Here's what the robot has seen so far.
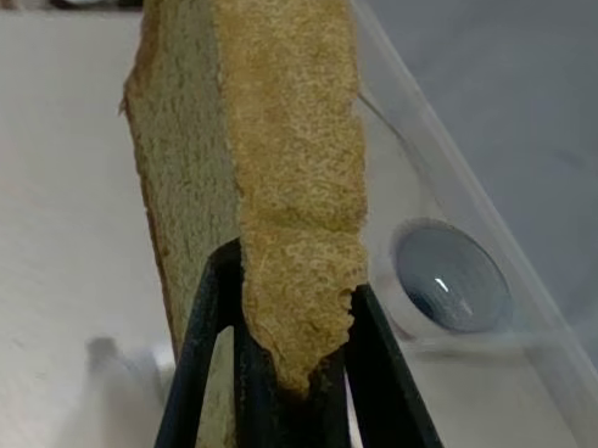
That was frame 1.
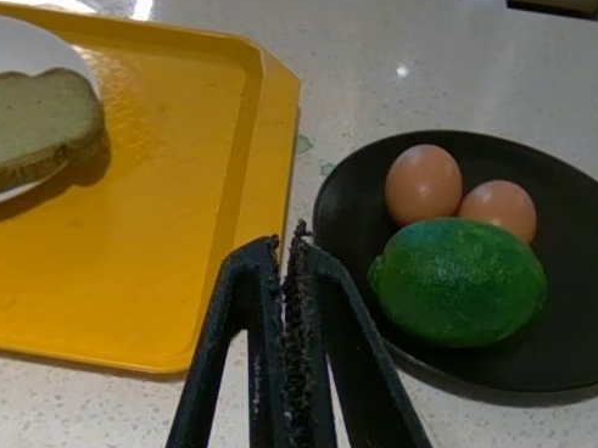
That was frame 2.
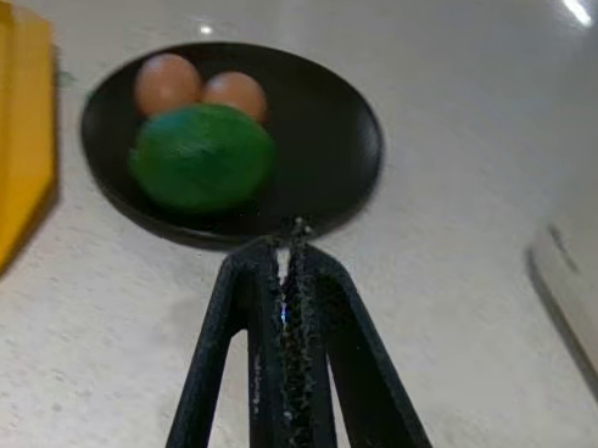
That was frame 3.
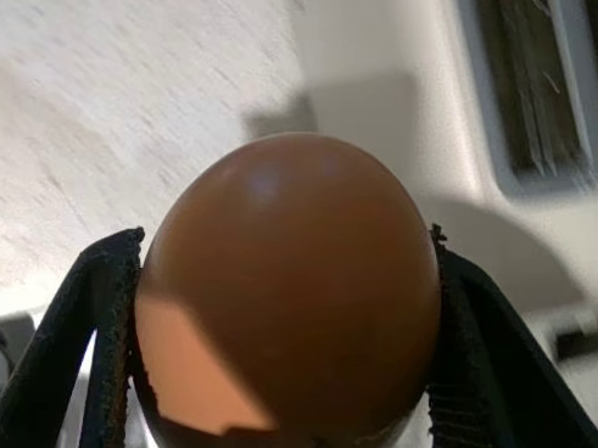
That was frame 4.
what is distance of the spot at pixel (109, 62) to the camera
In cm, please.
42.7cm
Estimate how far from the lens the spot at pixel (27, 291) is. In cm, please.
40.7cm
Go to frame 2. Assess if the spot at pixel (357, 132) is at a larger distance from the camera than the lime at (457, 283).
Yes
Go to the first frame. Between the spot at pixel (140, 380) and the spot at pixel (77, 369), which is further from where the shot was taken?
The spot at pixel (77, 369)
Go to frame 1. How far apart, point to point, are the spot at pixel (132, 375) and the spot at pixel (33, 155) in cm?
31.6cm
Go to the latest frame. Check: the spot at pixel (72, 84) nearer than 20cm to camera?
No
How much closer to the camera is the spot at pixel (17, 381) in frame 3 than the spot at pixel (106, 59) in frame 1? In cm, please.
35.2cm
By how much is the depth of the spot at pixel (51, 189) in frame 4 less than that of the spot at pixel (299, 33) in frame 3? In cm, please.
23.7cm
